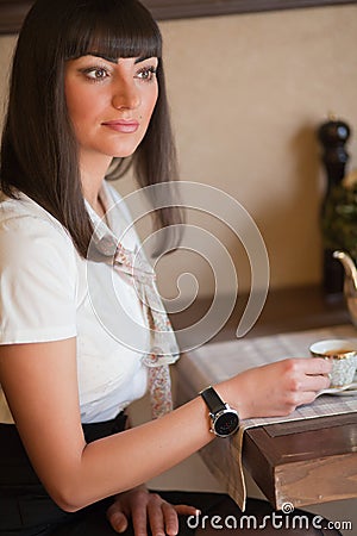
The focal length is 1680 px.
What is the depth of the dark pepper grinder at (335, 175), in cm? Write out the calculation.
Opposite edges: (335, 118), (334, 295)
True span ~ 33.4 cm
Span in the image = sqrt((335 - 334)**2 + (295 - 118)**2) = 177 px
Distance from the camera = focal length * true span / span in the image = 1680 * 33.4 / 177 = 317.0 cm
